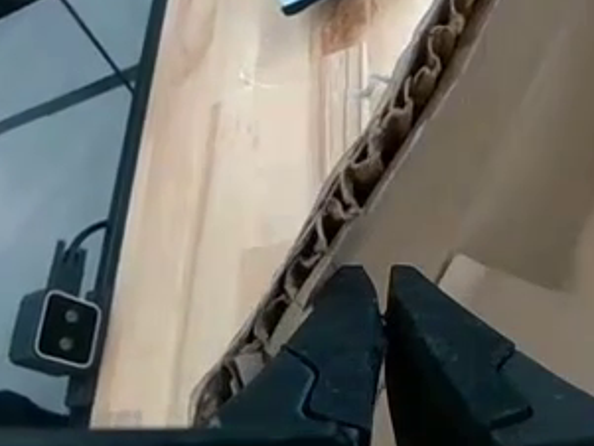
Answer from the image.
Roughly how far is pixel (263,204) from pixel (373,295) in the actual scene? Tell me briefly. That's roughly 0.336 m.
Depth of pixel (188,247) from the viewer? Tell me briefly. Pixel (188,247) sits about 0.443 m away.
Pixel (356,135) and pixel (373,295): which is further from the camera? Tell me briefly. Pixel (356,135), it's more distant.
What's the depth of pixel (263,204) in this frame? Tell me briefly. It's about 0.425 m away.
Find the depth of pixel (340,375). Tell me briefly. The depth is 0.068 m.
